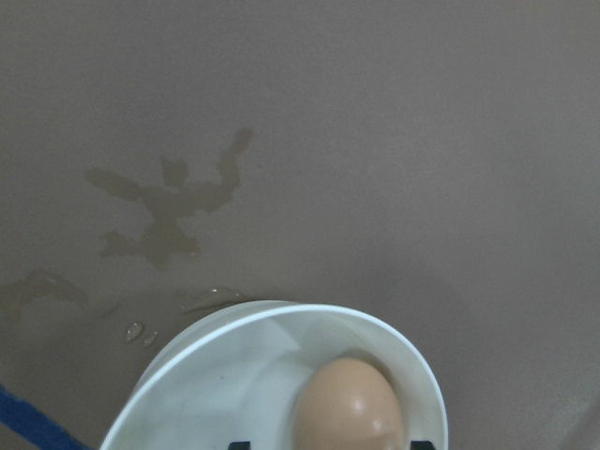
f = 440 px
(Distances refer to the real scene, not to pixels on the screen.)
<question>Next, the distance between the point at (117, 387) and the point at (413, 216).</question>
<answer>Around 14.1 cm.</answer>
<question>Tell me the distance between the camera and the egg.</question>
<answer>15.6 cm or so.</answer>
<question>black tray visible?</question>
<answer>No.</answer>
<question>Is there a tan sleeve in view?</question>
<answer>No.</answer>
